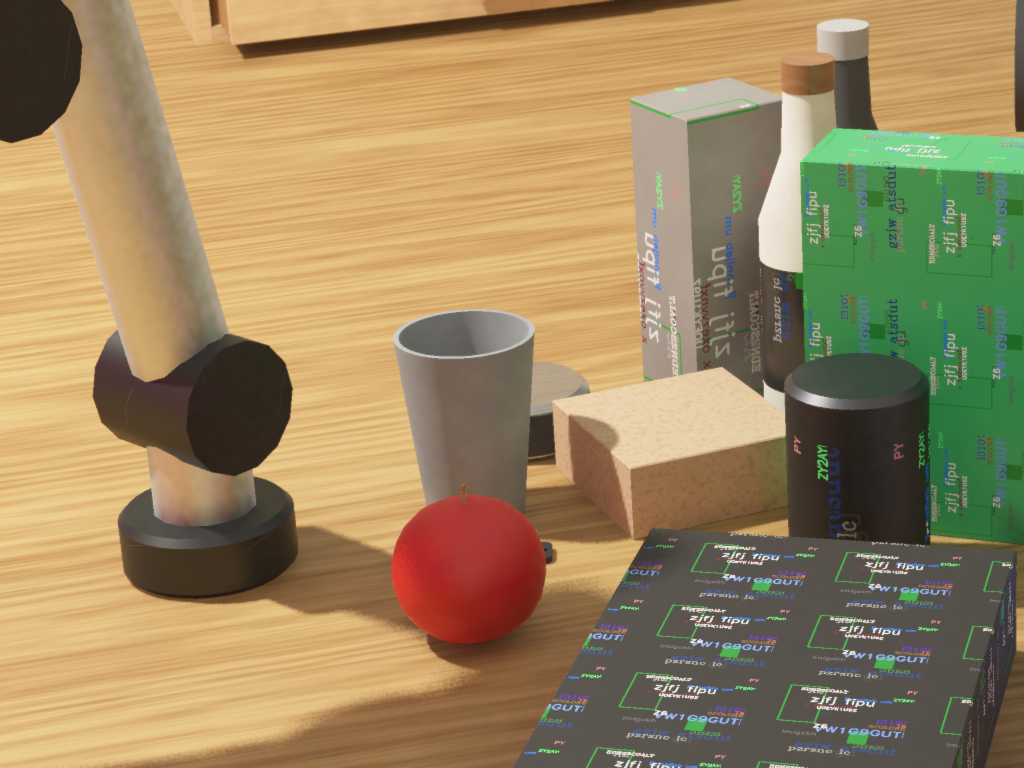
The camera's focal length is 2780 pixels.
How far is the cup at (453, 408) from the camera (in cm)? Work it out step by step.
Physical size ≈ 6.8 cm
Edges: (406, 406), (529, 412)
Size in the image = √((529 - 406)² + (412 - 406)²) = 123 px
Distance from the camera = focal length · physical size / size in the image = 2780 · 6.8 / 123 = 153.7 cm
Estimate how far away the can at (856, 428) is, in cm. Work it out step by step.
Physical size ≈ 10.0 cm
Edges: (856, 353), (858, 540)
Size in the image = √((858 - 856)² + (540 - 353)²) = 187 px
Distance from the camera = focal length · physical size / size in the image = 2780 · 10.0 / 187 = 148.7 cm
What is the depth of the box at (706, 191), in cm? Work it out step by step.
Physical size ≈ 17.1 cm
Edges: (706, 82), (706, 369)
Size in the image = 369 - 82 = 287 px
Distance from the camera = focal length · physical size / size in the image = 2780 · 17.1 / 287 = 165.6 cm
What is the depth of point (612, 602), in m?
1.323
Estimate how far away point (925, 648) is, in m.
1.258
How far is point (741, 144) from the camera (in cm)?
161.7
